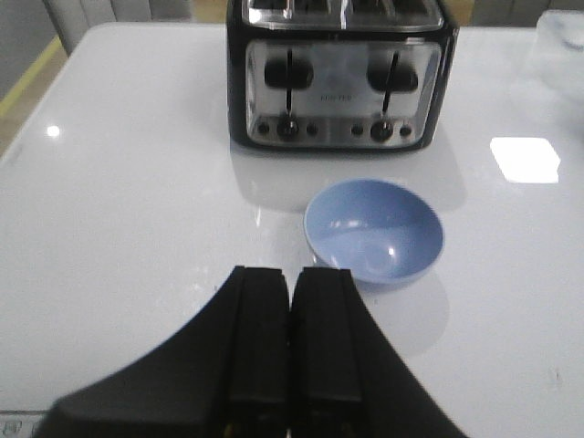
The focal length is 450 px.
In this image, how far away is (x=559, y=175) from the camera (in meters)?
0.566

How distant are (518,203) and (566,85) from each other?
0.997ft

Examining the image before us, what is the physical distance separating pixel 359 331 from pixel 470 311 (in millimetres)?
384

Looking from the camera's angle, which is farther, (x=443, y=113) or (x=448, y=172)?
(x=443, y=113)

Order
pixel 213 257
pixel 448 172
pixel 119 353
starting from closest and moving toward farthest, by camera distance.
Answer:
pixel 119 353
pixel 213 257
pixel 448 172

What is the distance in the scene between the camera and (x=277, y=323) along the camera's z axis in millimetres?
92

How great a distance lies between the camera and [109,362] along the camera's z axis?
0.387m

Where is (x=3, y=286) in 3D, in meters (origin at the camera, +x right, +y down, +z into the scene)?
(-0.283, 0.085, 0.440)

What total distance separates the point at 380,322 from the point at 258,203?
0.193 meters

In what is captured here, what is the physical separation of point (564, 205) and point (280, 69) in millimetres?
366

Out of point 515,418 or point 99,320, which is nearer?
point 515,418

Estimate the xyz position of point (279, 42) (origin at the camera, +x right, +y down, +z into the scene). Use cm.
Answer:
(-1.4, -16.5, 47.3)

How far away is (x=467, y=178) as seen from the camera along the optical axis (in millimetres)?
560

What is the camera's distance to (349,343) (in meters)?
0.085

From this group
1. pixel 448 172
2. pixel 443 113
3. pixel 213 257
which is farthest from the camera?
pixel 443 113

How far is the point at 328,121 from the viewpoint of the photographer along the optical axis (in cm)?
54.5

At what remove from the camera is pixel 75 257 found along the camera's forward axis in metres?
0.466

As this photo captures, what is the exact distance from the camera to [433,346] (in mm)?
405

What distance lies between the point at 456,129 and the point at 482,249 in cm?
21.4

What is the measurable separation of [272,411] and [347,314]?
1.13 inches

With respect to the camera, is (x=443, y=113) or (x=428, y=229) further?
(x=443, y=113)

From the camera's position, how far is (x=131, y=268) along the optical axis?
456 mm

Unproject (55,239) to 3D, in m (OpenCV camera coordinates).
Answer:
(-0.254, 0.044, 0.481)
